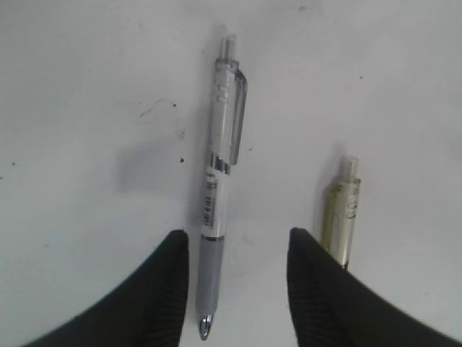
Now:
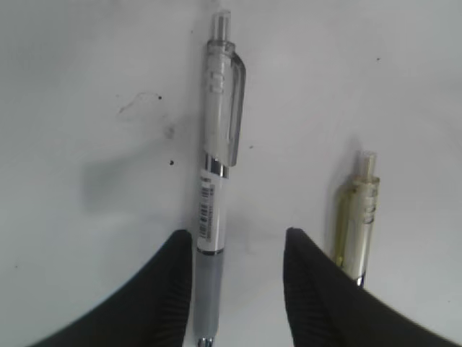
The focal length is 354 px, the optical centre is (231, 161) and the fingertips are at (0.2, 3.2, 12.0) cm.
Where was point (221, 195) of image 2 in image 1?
[224, 189]
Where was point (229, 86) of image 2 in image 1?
[233, 97]
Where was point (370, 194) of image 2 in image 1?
[352, 193]
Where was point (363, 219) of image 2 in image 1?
[346, 214]
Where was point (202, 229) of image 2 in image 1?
[206, 218]
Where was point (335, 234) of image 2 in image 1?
[322, 228]
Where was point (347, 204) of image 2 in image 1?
[333, 202]
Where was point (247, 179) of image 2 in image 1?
[247, 176]
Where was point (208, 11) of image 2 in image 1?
[218, 35]
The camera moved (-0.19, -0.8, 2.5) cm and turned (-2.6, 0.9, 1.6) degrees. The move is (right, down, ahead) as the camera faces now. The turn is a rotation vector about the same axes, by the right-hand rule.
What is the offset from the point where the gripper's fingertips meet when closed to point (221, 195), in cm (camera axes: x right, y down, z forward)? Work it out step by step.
Same point in image 1: (224, 189)
Lens distortion: small
Without the rotation = (224, 189) rotated by (2.6, -0.9, -1.6) degrees = (219, 173)
Disparity in y = 173 - 195 = -22 px
Pixels from centre = 173 - 161 = 12 px
Depth = (focal length · move down - pixels from centre · move ahead) / disparity = (354 · (-0.8) - 12 · 2.5) / (-22) = (-283.2 - 30) / (-22) = -313.2 / (-22) = 14.2 cm
Right of the camera = (x - centre x) · depth / focal length = (221 - 231) · 14.2 / 354 = -0.4 cm
Down from the camera = (y - centre y) · depth / focal length = (195 - 161) · 14.2 / 354 = 1.4 cm
Offset = (right, down, depth) - fingertips = (-0.4, 1.4, 14.2) - (0.2, 3.2, 12.0) = (-0.6, -1.8, 2.2) cm
If I closed now, would that point be between the fingertips? no
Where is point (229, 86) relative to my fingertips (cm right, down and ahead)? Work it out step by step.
Same point in image 1: (233, 97)
Lens distortion: small
Without the rotation = (233, 97) rotated by (2.6, -0.9, -1.6) degrees = (225, 80)
Disparity in y = 80 - 86 = -6 px, too small to triangulate
Estimated depth ≈ 13.7 cm
Right of the camera = (x - centre x) · depth / focal length = (229 - 231) · 13.7 / 354 = -0.1 cm
Down from the camera = (y - centre y) · depth / focal length = (86 - 161) · 13.7 / 354 = -2.9 cm
Offset = (right, down, depth) - fingertips = (-0.1, -2.9, 13.7) - (0.2, 3.2, 12.0) = (-0.3, -6.1, 1.7) cm
If I closed now, would that point be between the fingertips? no
